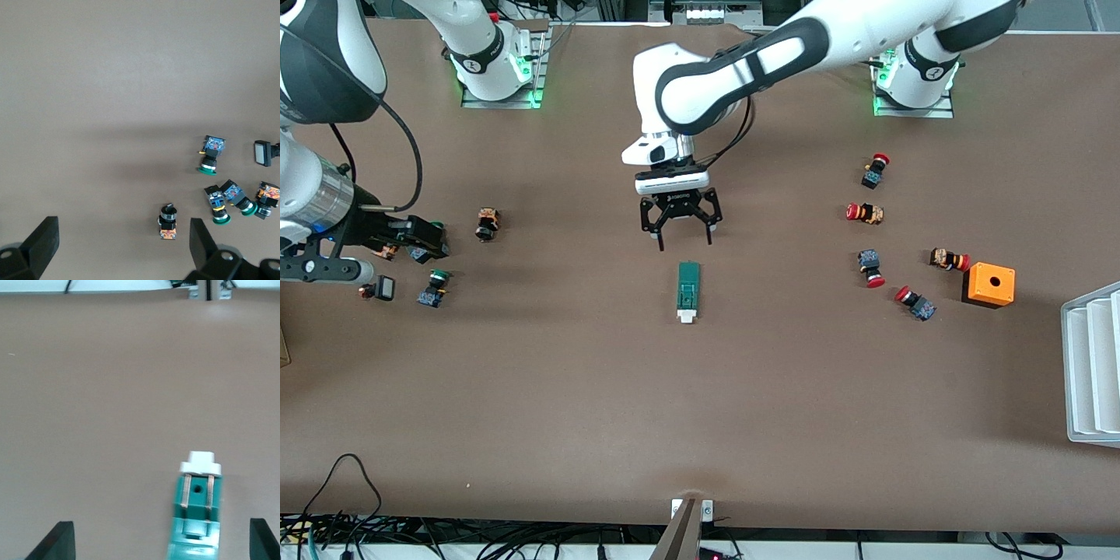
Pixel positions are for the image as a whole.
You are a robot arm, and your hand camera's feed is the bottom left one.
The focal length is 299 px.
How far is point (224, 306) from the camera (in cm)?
53.0
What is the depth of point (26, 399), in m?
0.430
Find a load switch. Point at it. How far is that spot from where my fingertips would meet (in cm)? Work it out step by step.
Where the fingertips would meet: at (163, 526), depth: about 16.4 cm
Load switch: at (196, 532), depth: about 26.0 cm
Forward = object depth - fingertip depth = 26.0 - 16.4 = 9.6 cm
Right of the fingertips: about 2.2 cm
Down from the fingertips: about 4.2 cm
Distance = sqrt(forward^2 + right^2 + down^2) = sqrt(9.6^2 + 2.2^2 + 4.2^2) = 10.7 cm
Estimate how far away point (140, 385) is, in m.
0.426
